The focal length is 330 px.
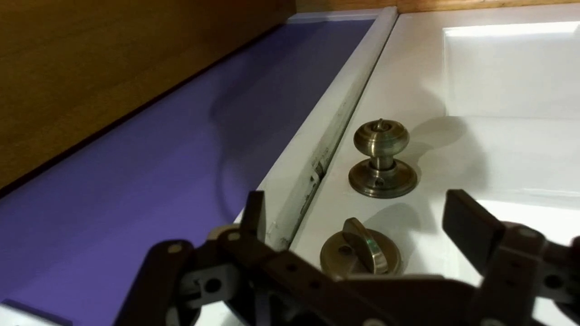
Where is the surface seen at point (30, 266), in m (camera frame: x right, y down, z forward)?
(-0.243, 0.094, 0.309)

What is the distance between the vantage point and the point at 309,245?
0.941 feet

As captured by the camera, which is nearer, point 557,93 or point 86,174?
point 86,174

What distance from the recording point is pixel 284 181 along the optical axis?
1.103ft

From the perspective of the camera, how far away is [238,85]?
667 mm

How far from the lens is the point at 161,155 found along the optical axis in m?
0.459

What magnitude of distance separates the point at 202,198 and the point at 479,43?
0.771m

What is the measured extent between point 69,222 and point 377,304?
0.381 meters

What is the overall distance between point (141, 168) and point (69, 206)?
0.090 meters

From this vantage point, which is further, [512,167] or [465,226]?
[512,167]

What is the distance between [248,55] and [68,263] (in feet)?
2.223

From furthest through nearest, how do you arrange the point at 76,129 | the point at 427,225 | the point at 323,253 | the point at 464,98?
the point at 464,98, the point at 76,129, the point at 427,225, the point at 323,253

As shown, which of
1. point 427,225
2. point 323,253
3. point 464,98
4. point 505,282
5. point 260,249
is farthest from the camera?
point 464,98

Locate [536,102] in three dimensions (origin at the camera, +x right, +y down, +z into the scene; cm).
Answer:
(35.3, -9.1, 48.2)

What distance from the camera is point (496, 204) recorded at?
0.306m

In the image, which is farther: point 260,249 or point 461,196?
point 461,196

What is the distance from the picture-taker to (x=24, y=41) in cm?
40.8

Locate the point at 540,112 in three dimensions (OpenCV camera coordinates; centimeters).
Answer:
(33.7, -7.1, 45.2)

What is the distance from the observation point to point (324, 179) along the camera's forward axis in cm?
36.5

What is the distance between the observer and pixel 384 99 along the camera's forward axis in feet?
1.740

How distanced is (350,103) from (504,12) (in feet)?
2.557

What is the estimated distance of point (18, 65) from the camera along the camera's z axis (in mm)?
405

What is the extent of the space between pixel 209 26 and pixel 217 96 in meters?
0.227
